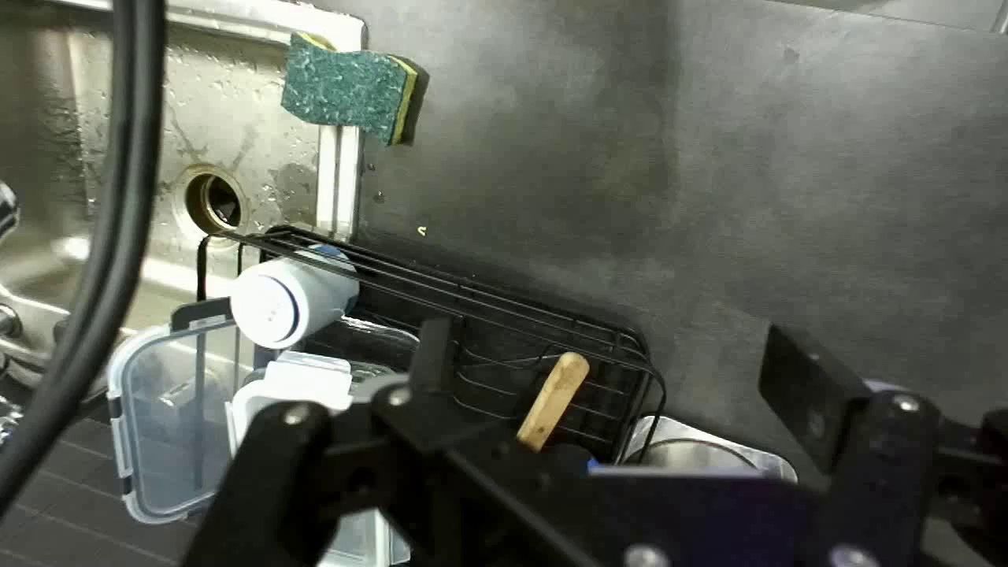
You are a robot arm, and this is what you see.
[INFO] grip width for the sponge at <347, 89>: 67 millimetres.
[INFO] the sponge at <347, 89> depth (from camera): 504 millimetres.
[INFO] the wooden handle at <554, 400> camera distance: 504 millimetres.
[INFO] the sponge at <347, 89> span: 120 millimetres.
